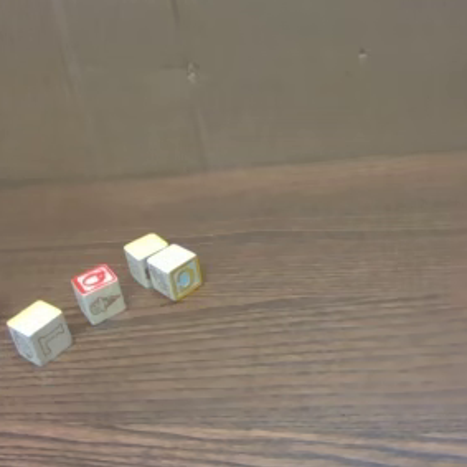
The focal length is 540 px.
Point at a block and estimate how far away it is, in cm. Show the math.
Location: (38, 330)
Endpoints: (16, 349), (63, 317)
Apparent size = sqrt((63 - 16)^2 + (349 - 317)^2) = 57 px
Physical size ≈ 4.0 cm
Distance = focal length * physical size / apparent size = 540 * 4.0 / 57 = 37.9 cm
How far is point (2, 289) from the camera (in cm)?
48.6
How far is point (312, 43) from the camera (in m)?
0.571
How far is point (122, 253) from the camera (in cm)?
50.9
